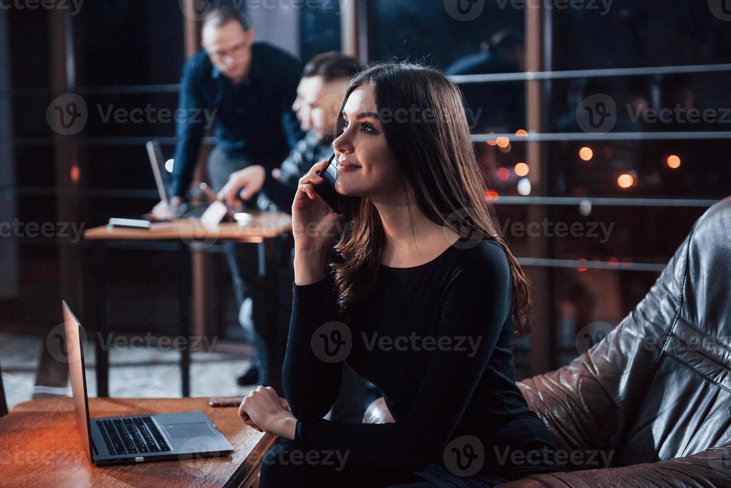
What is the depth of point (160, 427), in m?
3.18
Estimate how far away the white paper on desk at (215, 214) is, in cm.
487.2
